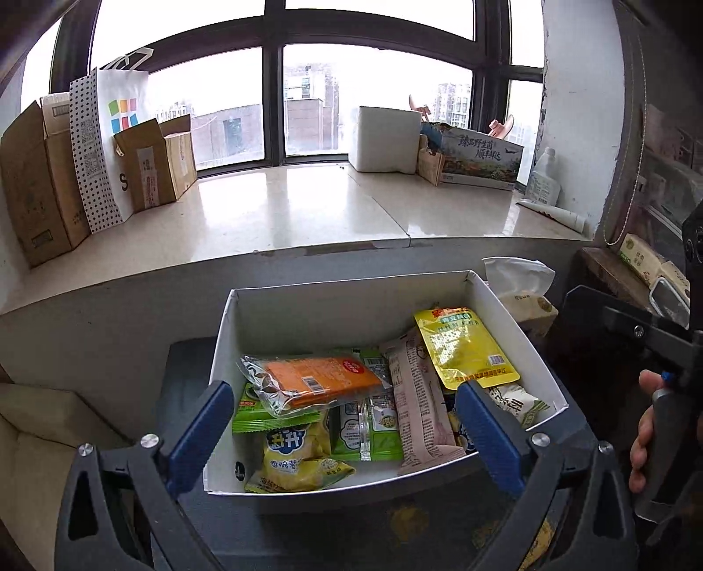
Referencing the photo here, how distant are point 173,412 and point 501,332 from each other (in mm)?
407

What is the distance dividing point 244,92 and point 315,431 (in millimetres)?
866

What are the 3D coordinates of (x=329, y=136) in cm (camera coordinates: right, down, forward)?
(-5.4, -53.3, 73.6)

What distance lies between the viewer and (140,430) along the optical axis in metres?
0.52

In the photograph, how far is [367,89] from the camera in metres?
0.65

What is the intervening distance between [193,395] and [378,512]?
10.37 inches

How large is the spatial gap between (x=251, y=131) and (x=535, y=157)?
863mm

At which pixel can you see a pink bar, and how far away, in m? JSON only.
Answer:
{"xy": [422, 404], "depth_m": 0.250}

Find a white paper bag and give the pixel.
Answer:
(110, 160)

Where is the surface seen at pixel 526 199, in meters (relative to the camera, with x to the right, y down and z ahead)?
(0.494, -0.289, 0.583)

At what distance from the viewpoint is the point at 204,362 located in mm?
342

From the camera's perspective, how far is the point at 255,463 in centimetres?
22.7

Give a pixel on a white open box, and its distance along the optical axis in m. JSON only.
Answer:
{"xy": [308, 303], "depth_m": 0.298}

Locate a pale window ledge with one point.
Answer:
[308,211]

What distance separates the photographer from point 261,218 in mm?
399

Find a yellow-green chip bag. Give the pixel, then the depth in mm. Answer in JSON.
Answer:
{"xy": [299, 461], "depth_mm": 201}

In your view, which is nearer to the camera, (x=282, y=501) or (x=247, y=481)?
(x=282, y=501)

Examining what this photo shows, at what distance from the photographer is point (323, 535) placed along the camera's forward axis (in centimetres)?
18.7

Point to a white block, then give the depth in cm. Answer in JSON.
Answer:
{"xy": [387, 138], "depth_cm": 58.2}

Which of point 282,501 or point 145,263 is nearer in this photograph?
point 282,501

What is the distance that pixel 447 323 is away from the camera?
0.29 meters

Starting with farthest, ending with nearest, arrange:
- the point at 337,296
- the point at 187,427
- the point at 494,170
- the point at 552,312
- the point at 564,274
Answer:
the point at 494,170, the point at 564,274, the point at 552,312, the point at 337,296, the point at 187,427

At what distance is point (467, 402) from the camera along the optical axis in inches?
3.77
